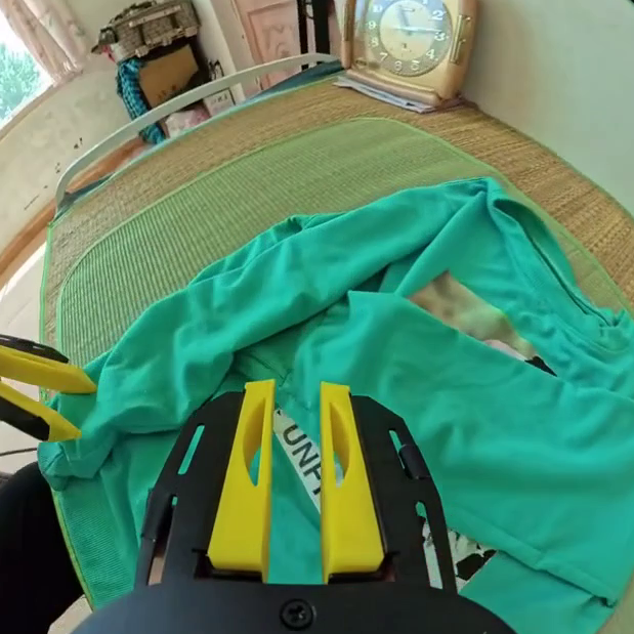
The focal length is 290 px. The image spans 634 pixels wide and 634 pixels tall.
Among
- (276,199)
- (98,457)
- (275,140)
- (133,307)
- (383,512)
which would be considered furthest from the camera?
(275,140)

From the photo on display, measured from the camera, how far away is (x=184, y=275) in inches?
12.70

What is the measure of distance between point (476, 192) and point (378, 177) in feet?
0.432

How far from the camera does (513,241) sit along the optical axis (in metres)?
0.284

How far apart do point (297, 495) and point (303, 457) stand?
0.030 meters

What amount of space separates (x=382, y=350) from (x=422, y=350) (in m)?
0.035

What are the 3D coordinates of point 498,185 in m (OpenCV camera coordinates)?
(0.223, -0.176, 0.311)

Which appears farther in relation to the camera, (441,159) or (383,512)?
(441,159)

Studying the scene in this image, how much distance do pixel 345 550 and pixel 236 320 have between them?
221 millimetres

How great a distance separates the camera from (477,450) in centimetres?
18.1

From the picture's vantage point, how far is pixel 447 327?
0.239m

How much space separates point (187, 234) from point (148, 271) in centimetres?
7.3

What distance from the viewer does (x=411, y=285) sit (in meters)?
0.264

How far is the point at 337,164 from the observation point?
41.2 centimetres

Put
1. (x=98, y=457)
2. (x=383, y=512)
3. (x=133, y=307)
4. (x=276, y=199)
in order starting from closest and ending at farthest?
1. (x=383, y=512)
2. (x=98, y=457)
3. (x=133, y=307)
4. (x=276, y=199)

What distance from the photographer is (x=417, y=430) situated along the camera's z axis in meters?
0.194

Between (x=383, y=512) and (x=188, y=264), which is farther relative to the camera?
(x=188, y=264)

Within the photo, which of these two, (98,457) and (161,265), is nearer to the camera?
(98,457)

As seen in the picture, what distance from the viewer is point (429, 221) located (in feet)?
1.011

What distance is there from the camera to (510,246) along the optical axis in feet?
0.947

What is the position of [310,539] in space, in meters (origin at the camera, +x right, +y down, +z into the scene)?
(-0.003, 0.156, 0.162)

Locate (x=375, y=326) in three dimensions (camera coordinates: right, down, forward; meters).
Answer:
(0.047, 0.006, 0.231)

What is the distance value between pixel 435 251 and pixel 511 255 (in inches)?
3.90
